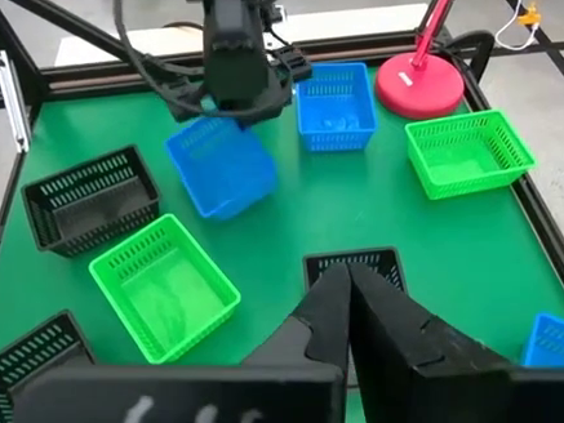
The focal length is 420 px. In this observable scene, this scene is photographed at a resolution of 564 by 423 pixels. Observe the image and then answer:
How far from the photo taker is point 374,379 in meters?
0.077

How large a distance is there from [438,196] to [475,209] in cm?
5.6

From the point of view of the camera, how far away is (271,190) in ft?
1.951

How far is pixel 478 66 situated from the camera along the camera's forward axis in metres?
0.759

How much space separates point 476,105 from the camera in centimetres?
66.3

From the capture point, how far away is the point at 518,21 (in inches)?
86.48

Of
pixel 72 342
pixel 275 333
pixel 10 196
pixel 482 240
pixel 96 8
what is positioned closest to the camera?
pixel 275 333

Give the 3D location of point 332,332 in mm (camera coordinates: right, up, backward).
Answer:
(8, -19, -67)

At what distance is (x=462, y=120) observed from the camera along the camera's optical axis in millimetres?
596

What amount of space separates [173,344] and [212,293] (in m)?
0.073

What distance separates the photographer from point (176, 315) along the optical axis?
0.508 meters

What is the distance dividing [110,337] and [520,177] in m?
0.581

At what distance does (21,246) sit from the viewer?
571 mm

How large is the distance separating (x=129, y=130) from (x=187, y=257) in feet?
0.874

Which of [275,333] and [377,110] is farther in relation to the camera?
[377,110]

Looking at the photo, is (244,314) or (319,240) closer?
(244,314)

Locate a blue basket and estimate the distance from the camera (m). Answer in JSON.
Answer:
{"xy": [223, 167], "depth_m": 0.624}

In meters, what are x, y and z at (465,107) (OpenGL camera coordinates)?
(0.305, 0.173, -0.676)
